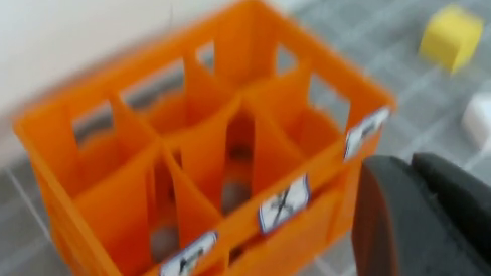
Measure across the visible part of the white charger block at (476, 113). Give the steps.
Actual size ≈ 4.4 cm
Opposite edges: (476, 94), (476, 144)
Apparent size = 144 − 94 = 50 px
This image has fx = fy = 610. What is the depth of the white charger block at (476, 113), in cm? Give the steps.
Distance from the camera = focal length × actual size / apparent size = 610 × 4.4 / 50 = 53.7 cm
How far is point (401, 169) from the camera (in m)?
0.10
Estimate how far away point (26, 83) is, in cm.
50.8
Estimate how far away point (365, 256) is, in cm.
10.5
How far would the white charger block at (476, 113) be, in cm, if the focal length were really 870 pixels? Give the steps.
Distance from the camera = focal length × actual size / apparent size = 870 × 4.4 / 50 = 76.6 cm
